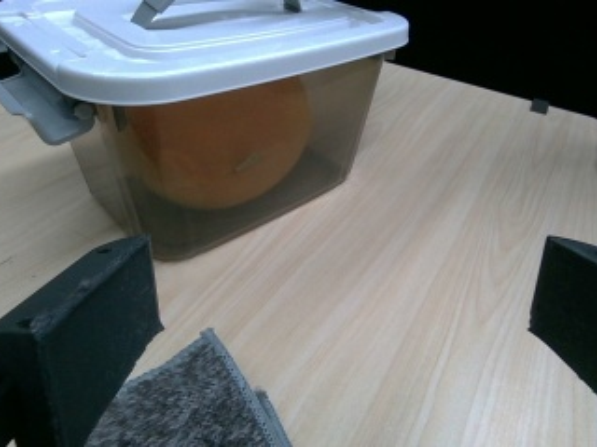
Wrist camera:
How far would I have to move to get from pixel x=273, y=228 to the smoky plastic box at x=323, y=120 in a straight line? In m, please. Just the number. 0.088
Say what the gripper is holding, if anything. The gripper doesn't appear to be holding anything.
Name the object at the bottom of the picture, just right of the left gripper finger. A dark grey cloth
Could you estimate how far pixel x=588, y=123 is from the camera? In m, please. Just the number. 0.506
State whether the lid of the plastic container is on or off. The lid is on the container.
